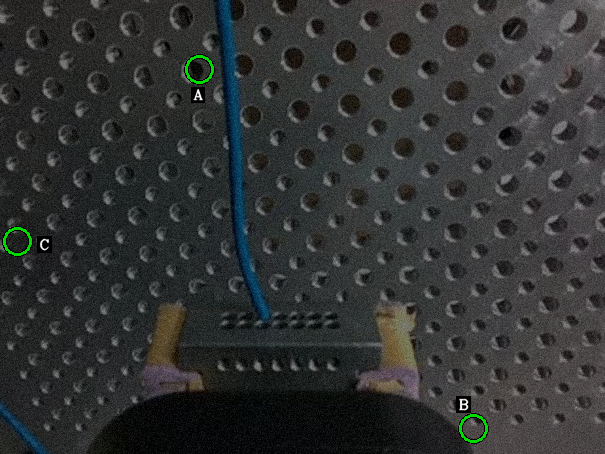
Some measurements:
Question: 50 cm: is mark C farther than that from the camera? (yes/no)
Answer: No

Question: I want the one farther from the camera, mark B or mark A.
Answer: Mark B is more distant.

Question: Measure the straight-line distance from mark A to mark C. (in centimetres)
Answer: The distance is about 12.5 cm.

